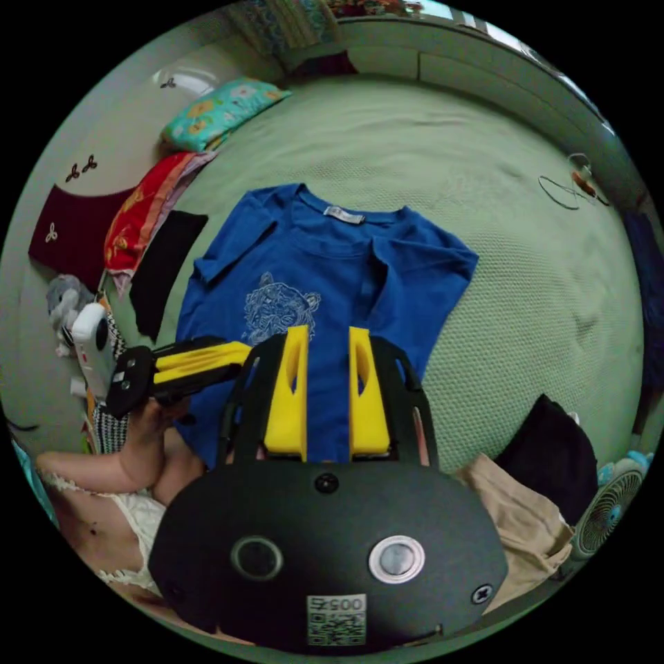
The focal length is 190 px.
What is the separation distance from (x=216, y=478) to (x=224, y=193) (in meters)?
0.666

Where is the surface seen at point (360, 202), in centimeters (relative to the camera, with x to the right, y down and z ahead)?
(4.7, -25.0, 31.4)

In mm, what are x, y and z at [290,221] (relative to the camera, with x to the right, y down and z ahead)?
(-87, -220, 334)

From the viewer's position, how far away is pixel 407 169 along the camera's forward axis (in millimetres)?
311

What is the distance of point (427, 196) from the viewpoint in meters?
0.290

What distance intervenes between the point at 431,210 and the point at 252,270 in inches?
13.97

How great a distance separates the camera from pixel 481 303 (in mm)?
246

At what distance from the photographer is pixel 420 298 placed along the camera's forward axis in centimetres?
26.3

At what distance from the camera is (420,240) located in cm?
26.2

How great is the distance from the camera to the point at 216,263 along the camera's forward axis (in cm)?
35.7

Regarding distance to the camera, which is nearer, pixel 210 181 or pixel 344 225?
pixel 344 225

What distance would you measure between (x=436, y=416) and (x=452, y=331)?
123 mm

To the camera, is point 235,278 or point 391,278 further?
point 235,278

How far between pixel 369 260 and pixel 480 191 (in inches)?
12.39

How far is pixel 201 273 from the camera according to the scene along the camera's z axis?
0.351 meters

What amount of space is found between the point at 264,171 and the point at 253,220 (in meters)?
0.211

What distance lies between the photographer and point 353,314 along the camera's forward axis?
0.291 metres

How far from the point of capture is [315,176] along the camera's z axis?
350mm

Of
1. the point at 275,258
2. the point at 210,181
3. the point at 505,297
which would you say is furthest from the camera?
the point at 210,181

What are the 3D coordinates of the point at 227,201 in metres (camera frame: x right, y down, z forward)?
(-0.295, -0.366, 0.409)

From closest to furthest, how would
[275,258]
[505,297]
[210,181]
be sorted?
1. [505,297]
2. [275,258]
3. [210,181]

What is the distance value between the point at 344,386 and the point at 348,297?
136mm

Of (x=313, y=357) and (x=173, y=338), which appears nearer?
(x=313, y=357)
